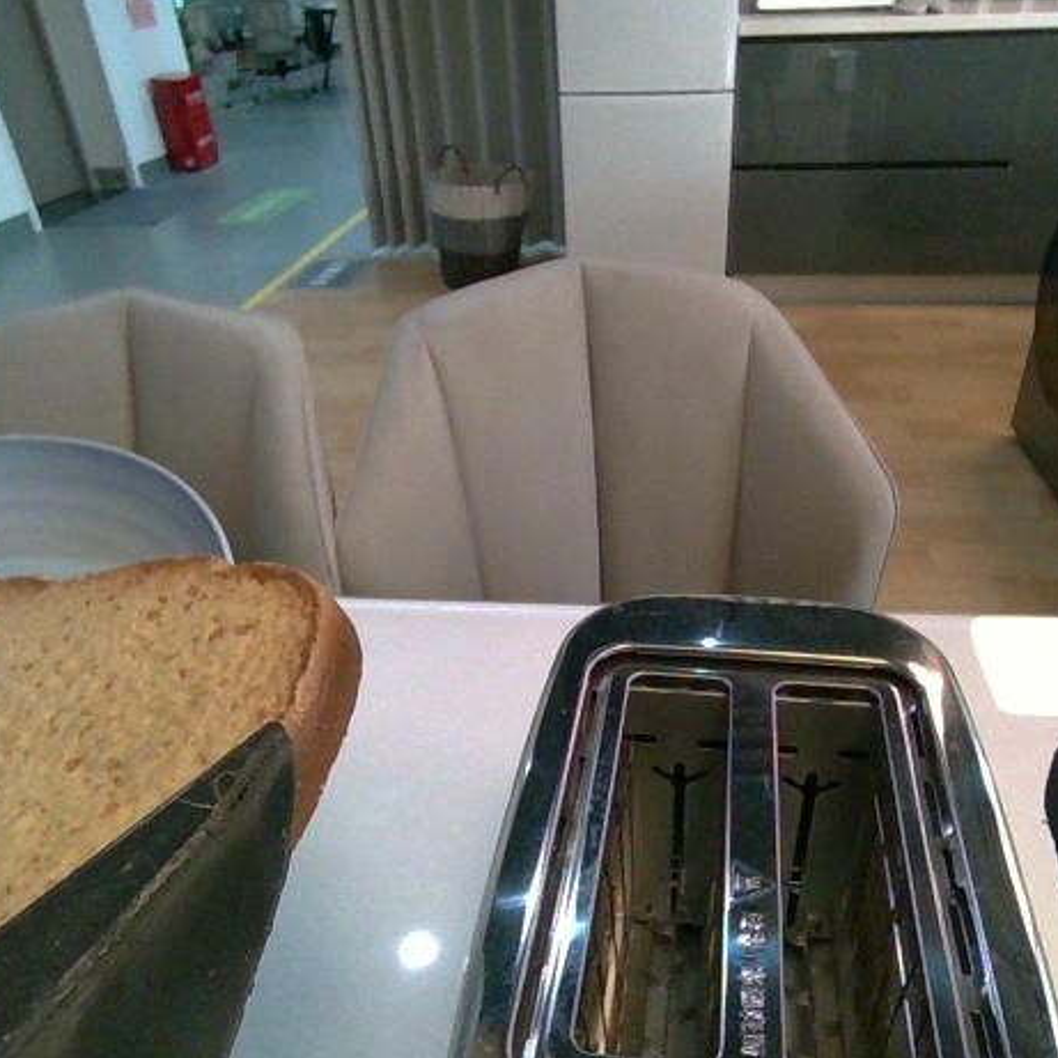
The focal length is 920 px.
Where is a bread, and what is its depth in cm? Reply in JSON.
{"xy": [51, 708], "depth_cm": 19.2}
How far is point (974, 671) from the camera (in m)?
0.633
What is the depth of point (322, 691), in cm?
18.0
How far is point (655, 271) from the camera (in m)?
0.846
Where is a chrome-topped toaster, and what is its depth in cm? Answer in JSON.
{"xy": [756, 891], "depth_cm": 26.4}
